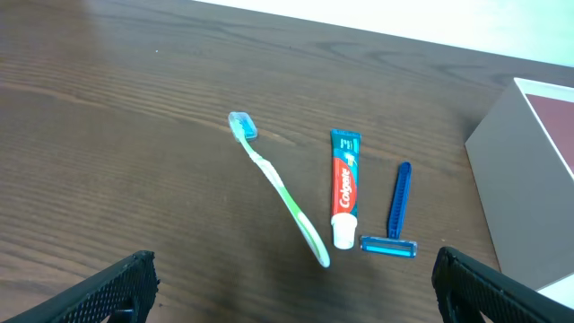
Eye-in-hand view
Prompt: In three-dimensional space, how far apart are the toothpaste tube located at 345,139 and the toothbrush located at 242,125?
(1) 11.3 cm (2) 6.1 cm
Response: (1) 11.3 cm

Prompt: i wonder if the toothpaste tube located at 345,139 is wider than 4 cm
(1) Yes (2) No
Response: (2) No

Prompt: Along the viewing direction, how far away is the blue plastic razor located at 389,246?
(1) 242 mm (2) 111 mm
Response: (1) 242 mm

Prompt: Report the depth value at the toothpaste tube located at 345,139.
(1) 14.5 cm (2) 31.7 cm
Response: (2) 31.7 cm

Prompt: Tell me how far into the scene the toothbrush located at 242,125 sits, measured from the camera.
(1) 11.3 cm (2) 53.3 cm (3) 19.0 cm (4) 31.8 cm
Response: (4) 31.8 cm

